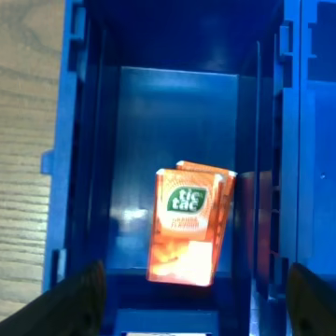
the candy box at pixel (189, 224) camera distance	15.3 centimetres
